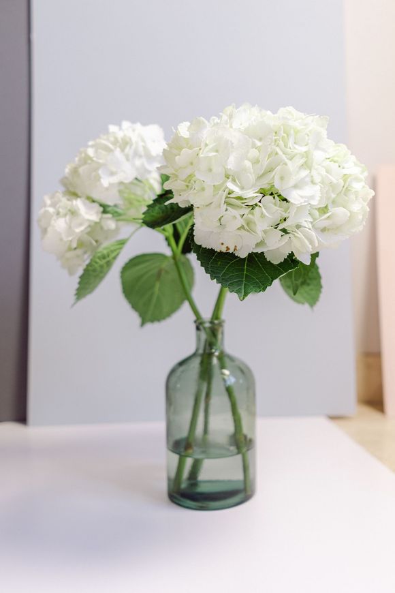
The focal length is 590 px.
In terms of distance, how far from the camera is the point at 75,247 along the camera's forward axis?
784 millimetres

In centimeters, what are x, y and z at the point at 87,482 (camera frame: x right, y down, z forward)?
(-17, 29, 93)

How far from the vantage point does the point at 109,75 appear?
1.20 m

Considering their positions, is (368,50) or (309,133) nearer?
(309,133)

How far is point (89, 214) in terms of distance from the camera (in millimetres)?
774

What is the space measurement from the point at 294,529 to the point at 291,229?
0.40 metres

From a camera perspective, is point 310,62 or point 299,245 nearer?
point 299,245

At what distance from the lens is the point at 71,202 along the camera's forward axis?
2.60ft

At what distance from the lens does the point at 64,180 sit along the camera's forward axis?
83cm

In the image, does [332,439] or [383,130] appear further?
[383,130]

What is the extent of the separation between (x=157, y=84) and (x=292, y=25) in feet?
1.01

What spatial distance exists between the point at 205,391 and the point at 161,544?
0.20 metres

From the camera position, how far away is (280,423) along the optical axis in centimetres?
122

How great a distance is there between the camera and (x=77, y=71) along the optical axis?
120cm

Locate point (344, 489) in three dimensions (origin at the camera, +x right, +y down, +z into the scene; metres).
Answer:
(0.22, 0.29, 0.88)

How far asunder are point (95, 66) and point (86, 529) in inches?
35.1

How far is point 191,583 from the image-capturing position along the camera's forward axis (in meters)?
0.64

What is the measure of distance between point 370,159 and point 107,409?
80cm

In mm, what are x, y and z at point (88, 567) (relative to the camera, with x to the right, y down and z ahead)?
(-125, 312, 676)

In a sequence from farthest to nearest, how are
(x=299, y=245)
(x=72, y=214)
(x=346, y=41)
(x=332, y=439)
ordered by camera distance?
(x=346, y=41) → (x=332, y=439) → (x=72, y=214) → (x=299, y=245)

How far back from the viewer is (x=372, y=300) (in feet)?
4.38

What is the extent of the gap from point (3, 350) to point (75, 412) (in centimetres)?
20

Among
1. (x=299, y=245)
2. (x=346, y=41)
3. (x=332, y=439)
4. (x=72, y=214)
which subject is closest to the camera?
(x=299, y=245)
